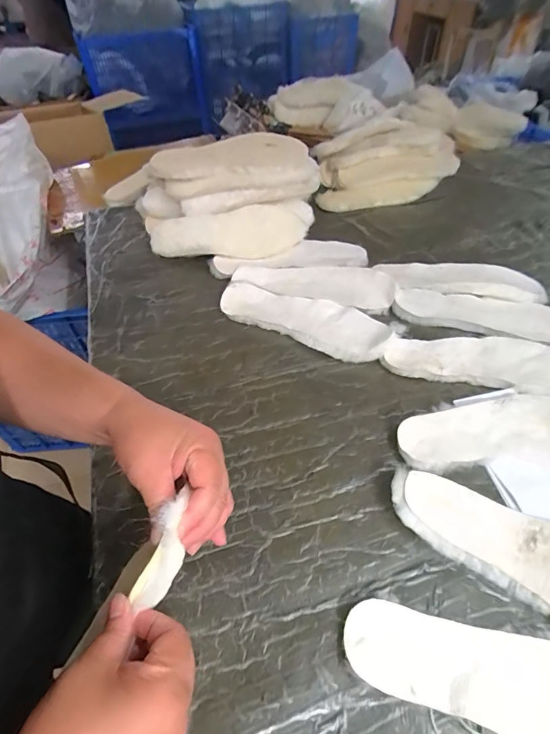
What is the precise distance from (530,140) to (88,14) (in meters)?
2.21

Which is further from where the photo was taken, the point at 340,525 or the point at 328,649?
the point at 340,525

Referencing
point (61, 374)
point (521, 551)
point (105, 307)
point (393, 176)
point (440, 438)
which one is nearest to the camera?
point (61, 374)

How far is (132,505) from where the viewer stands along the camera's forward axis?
1.373 ft

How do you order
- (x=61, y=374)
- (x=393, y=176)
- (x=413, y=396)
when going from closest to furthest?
1. (x=61, y=374)
2. (x=413, y=396)
3. (x=393, y=176)

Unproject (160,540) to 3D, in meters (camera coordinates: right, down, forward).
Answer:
(-0.081, 0.123, 0.275)

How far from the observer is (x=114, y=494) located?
0.43 meters

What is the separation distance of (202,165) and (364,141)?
0.41 metres

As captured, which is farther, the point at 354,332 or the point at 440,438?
the point at 354,332

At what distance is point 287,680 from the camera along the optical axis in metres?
0.33

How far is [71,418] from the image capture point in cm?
32.7

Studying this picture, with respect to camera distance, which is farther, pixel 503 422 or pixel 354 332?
pixel 354 332

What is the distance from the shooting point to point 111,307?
641 millimetres

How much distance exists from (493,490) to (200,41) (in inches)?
104.65

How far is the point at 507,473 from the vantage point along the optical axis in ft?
1.45

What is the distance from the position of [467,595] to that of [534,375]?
0.30 m

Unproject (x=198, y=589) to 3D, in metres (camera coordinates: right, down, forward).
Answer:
(-0.074, 0.213, 0.373)

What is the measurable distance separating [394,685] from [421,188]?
90.2cm

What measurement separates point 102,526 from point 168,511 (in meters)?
0.18

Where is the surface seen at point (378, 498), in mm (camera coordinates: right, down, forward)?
(115, 146, 433)

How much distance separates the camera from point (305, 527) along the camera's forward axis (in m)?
0.41

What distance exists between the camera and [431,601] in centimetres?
36.9

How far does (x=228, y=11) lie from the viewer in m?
2.05
